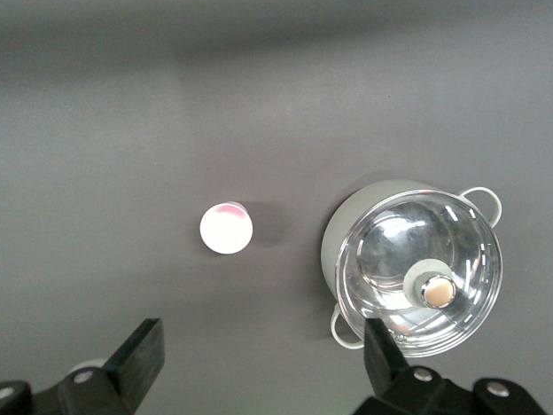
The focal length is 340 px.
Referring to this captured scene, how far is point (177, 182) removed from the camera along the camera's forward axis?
0.58 m

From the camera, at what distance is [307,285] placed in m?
0.62

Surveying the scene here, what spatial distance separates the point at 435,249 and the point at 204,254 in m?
0.39

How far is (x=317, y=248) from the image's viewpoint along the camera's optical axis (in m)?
0.61

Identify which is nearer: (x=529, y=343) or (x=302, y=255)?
(x=302, y=255)

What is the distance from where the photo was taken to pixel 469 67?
0.57 meters

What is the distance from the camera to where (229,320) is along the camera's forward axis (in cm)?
62.2

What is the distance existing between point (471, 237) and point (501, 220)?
0.14m

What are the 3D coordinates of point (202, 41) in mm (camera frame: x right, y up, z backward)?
(-118, 265, -546)

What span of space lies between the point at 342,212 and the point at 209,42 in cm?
34.4

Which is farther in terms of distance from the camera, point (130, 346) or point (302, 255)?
point (302, 255)

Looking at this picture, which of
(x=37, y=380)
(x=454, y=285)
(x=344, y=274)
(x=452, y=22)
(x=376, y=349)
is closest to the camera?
(x=376, y=349)

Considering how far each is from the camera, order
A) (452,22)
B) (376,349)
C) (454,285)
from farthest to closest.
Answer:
(452,22) → (454,285) → (376,349)

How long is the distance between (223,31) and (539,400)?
2.977 ft

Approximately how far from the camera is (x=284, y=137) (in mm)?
574

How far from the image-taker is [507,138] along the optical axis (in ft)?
1.92

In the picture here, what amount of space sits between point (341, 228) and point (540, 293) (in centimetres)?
44.0

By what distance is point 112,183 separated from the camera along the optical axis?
0.58 m

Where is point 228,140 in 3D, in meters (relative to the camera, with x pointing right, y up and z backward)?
(-0.080, 0.111, -0.572)

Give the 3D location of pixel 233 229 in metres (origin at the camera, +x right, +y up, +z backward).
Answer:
(-0.062, -0.032, -0.500)

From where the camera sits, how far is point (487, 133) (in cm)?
58.4

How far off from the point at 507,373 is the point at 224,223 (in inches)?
24.73

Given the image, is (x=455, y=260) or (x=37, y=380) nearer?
(x=455, y=260)
